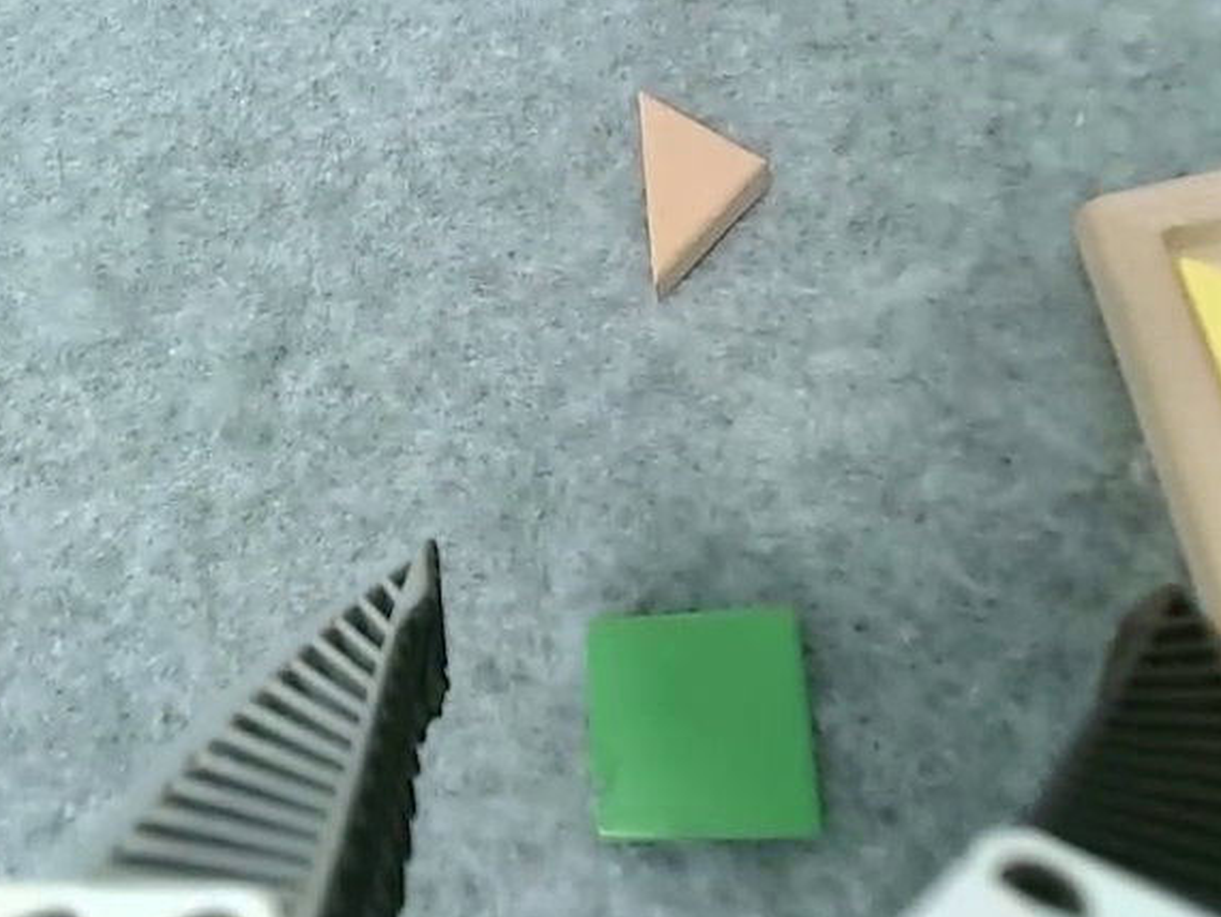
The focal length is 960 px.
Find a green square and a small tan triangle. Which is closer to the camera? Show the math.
Green square: at (703, 725), depth ~ 15.4 cm
Small tan triangle: at (690, 187), depth ~ 19.0 cm
Compare the depths: 15.4 < 19.0
Closer: green square
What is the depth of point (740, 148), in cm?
18.9
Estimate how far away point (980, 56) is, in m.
0.190
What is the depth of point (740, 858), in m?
0.154
